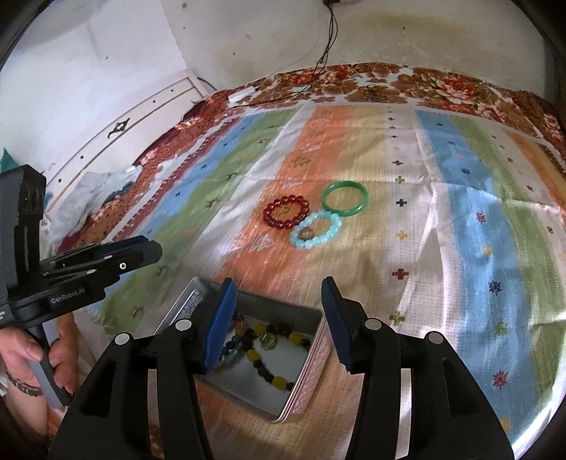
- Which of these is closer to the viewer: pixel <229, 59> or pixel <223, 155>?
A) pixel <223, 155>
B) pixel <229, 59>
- A) pixel <223, 155>
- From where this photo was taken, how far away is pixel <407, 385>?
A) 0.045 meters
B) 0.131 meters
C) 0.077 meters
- B) 0.131 meters
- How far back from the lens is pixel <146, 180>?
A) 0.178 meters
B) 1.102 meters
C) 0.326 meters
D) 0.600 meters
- D) 0.600 meters
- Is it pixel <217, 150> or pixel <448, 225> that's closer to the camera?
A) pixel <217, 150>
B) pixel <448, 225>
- B) pixel <448, 225>
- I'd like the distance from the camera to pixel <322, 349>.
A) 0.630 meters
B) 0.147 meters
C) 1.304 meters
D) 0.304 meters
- B) 0.147 meters
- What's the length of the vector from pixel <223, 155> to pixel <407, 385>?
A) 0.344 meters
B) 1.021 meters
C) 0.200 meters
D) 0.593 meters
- D) 0.593 meters
